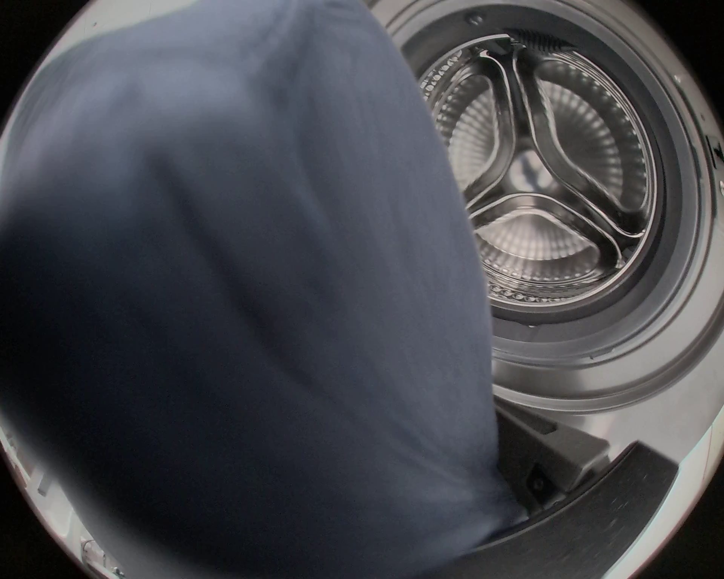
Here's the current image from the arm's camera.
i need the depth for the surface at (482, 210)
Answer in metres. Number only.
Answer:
0.369
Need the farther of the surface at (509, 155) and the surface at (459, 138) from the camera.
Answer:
surface at (459, 138)
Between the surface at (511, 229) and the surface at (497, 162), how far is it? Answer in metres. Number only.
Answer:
0.143
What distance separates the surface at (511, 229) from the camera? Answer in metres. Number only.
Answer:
0.345
